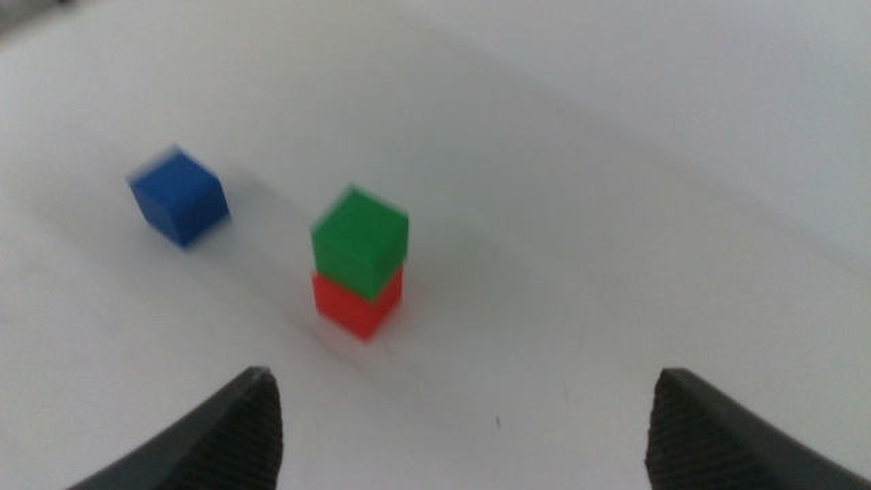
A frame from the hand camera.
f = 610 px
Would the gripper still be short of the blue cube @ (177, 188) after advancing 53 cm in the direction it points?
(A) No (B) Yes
(A)

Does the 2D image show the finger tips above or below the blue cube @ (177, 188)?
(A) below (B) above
(A)

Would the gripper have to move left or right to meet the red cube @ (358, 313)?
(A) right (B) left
(B)

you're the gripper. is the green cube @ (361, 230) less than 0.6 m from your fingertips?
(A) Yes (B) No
(A)

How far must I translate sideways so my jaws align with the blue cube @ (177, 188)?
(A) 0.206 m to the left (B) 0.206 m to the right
(A)

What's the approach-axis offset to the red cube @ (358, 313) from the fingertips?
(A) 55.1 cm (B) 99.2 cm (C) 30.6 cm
(C)

